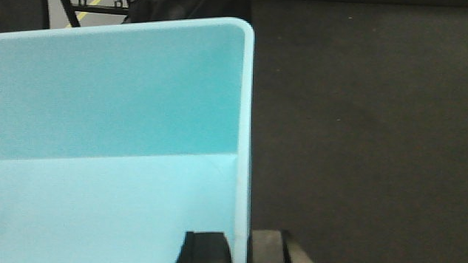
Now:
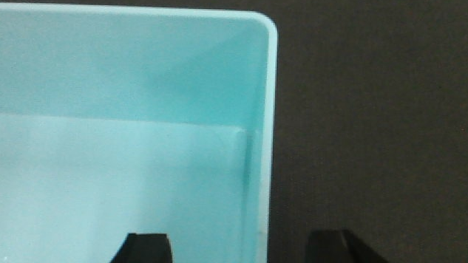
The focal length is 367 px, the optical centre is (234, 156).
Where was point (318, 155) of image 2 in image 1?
[330, 258]
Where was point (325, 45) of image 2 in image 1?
[336, 192]
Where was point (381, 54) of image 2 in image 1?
[369, 199]
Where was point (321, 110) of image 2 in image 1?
[332, 231]
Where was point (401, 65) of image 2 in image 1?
[382, 207]
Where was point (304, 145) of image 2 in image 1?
[322, 252]
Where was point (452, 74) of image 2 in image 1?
[413, 214]
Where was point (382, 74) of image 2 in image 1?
[370, 211]
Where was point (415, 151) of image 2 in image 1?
[388, 260]
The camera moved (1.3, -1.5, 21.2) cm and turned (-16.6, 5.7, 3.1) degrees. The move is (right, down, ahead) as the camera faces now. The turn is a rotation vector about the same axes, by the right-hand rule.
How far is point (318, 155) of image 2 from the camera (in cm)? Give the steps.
Match in image 1: (330, 258)
Lens distortion: small
Without the rotation = (330, 258) rotated by (16.6, -5.7, -3.1) degrees = (291, 144)
Parallax in x = 291 − 318 = -27 px
Pixels from centre = 291 − 234 = 57 px
Depth = (focal length × move right − pixels from centre × move ahead) / parallax = (367 × 1.3 − 57 × 21.2) / (-27) = (477.1 − 1208.4) / (-27) = -731.3 / (-27) = 27.1 cm
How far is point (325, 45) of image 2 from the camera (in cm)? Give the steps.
Match in image 1: (336, 192)
Lens distortion: small
Without the rotation = (336, 192) rotated by (16.6, -5.7, -3.1) degrees = (298, 80)
Parallax in y = 80 − 45 = 35 px
Pixels from centre = 80 − 156 = -76 px
Depth = (focal length × move down − pixels from centre × move ahead) / parallax = (367 × (-1.5) − (-76) × 21.2) / 35 = (-550.5 − (-1611.2)) / 35 = 1060.7 / 35 = 30.3 cm
